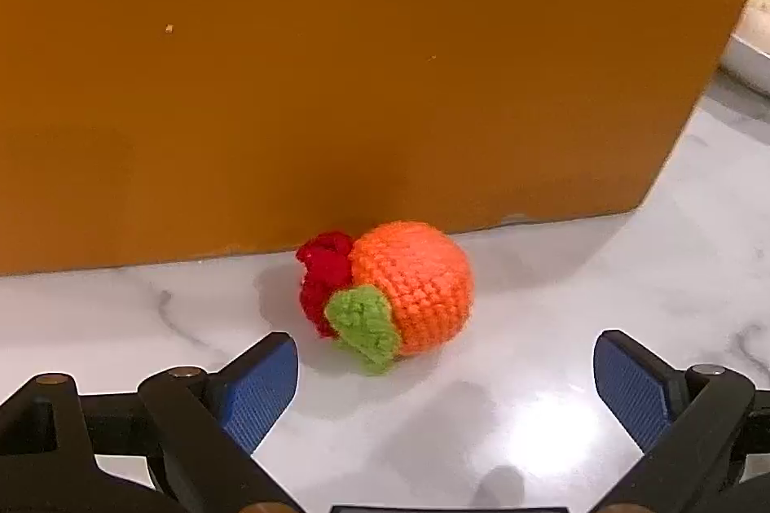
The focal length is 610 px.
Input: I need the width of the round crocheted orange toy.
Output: ~0.052 m
